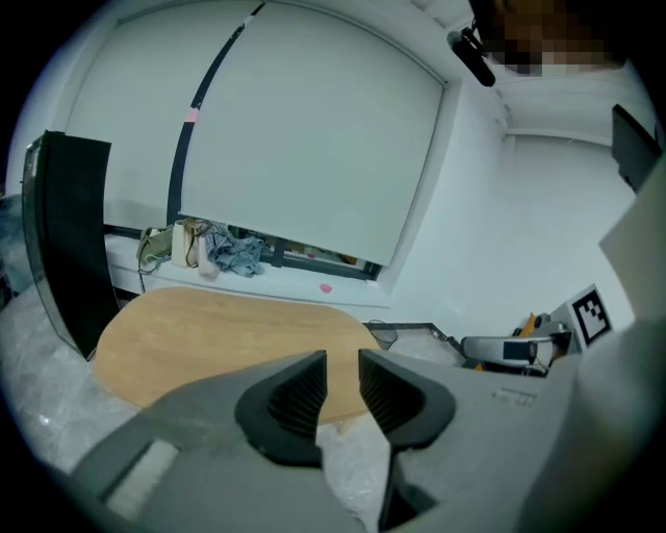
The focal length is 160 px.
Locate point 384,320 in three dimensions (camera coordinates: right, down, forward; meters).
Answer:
(0.464, 0.491, 1.398)

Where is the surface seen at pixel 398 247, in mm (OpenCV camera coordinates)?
(526, -175, 1253)

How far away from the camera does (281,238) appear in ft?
3.537

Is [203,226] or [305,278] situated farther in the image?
[305,278]

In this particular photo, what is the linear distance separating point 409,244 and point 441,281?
62.9cm

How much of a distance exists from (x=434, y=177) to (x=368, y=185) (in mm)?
526

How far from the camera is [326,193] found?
980mm

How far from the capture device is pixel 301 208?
991mm

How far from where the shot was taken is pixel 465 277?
1.478 m

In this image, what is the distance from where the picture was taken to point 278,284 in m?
0.943

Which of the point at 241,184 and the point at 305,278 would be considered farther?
the point at 305,278

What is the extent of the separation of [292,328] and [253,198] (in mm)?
844

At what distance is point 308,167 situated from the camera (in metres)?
0.887

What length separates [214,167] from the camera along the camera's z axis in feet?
2.449

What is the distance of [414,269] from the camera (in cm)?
122.7

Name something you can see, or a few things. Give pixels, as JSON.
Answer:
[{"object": "blind-covered window", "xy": [303, 125]}]

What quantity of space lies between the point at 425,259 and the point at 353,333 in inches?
37.78

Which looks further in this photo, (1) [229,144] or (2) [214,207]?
(2) [214,207]
